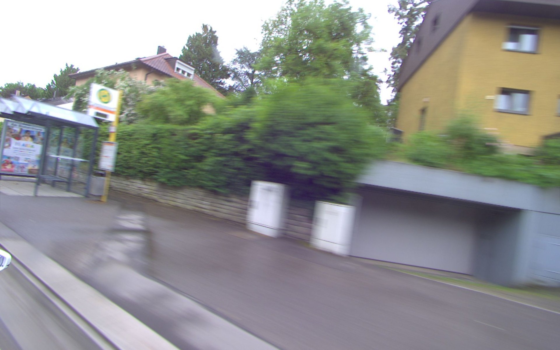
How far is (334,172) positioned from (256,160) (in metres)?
2.71

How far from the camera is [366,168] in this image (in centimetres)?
644

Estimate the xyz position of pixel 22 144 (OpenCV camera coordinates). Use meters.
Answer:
(-10.34, -1.47, 11.49)

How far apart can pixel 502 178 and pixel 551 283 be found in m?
2.95

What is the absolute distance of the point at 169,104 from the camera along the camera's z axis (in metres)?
11.4

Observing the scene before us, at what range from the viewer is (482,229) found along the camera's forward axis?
939 cm

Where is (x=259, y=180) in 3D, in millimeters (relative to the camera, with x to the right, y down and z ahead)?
(-614, -54, 8022)

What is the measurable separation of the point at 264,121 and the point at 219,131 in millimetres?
2175

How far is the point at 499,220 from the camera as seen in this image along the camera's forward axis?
354 inches

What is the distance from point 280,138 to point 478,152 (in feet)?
20.0

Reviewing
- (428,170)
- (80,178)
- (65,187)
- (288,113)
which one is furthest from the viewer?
(80,178)

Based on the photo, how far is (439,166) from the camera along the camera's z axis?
8400 mm

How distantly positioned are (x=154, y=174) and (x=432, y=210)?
392 inches

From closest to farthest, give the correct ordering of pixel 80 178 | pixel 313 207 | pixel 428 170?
pixel 313 207
pixel 428 170
pixel 80 178

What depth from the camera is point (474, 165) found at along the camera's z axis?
8436 millimetres

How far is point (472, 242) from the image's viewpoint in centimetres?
954

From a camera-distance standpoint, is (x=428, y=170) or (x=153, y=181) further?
(x=153, y=181)

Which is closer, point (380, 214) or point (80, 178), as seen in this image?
point (380, 214)

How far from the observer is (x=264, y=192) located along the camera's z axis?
7404mm

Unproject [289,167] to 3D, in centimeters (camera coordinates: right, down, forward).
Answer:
(19, -34, 682)

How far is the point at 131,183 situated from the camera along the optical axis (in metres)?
11.8

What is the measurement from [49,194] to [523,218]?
47.7 feet

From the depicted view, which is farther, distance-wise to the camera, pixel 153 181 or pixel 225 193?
pixel 153 181
